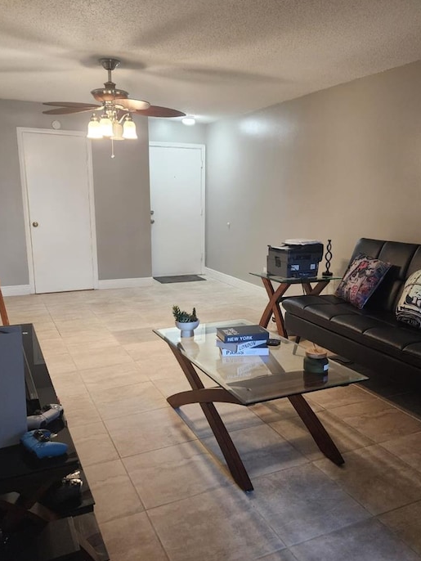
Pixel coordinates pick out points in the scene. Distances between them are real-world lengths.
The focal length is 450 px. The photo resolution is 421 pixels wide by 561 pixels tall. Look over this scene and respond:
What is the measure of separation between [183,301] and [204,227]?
2.01m

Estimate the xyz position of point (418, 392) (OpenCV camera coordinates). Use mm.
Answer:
(1286, 696, 2728)

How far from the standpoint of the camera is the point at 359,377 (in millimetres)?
2082

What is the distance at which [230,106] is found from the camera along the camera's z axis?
5.44m

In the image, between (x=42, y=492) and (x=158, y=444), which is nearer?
(x=42, y=492)

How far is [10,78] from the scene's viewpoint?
4320 mm

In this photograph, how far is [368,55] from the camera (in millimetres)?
3381

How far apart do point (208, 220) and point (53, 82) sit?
124 inches

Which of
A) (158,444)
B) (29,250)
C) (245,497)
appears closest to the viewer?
(245,497)

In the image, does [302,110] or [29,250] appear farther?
[29,250]

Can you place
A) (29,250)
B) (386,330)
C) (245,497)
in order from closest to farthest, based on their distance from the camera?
(245,497) → (386,330) → (29,250)

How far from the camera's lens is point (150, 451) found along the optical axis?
224 centimetres

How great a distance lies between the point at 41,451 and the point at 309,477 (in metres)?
1.35

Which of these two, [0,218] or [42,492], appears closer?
[42,492]

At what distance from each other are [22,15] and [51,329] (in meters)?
2.59

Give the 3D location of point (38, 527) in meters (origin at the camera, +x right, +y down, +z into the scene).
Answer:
(-0.48, 0.69, 1.23)

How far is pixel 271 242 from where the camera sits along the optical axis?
545 cm

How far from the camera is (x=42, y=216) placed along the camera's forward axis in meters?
5.74

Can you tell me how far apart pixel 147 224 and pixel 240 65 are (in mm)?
2977

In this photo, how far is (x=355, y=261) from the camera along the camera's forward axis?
12.0 feet

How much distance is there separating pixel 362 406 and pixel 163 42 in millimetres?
2755

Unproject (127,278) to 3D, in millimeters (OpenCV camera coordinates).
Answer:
(-1161, -23, 6322)

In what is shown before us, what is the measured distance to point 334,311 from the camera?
10.7ft
